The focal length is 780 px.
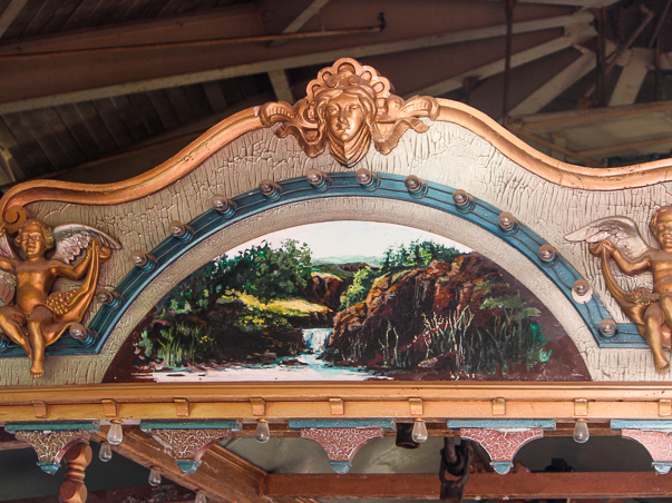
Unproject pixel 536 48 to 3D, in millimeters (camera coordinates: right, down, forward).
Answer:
(1526, -1547, 5889)

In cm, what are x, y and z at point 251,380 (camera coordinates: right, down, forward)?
(-36, 54, 329)

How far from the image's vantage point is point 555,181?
315 centimetres

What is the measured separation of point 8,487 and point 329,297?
128 inches

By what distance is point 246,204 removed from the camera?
3.38 meters

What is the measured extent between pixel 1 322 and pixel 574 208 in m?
2.49

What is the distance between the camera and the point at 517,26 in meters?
5.74

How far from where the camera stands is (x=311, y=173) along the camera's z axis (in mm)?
3234

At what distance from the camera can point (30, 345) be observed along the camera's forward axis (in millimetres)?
3433

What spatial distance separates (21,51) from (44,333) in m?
2.24

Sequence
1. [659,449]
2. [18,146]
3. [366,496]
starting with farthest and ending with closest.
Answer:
[18,146]
[366,496]
[659,449]

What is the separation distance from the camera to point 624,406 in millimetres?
2996

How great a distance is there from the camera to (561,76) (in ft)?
19.7

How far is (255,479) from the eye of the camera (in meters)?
4.72

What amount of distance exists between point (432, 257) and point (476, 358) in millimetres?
451

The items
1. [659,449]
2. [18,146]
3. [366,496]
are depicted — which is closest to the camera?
[659,449]

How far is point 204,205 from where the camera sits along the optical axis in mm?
3426

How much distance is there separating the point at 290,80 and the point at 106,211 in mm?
3097

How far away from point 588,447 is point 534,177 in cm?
292

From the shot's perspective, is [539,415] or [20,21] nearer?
[539,415]

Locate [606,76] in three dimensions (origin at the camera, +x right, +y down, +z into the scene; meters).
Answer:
(2.14, -1.39, 6.10)

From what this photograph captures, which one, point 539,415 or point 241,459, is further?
point 241,459

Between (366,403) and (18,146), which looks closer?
(366,403)
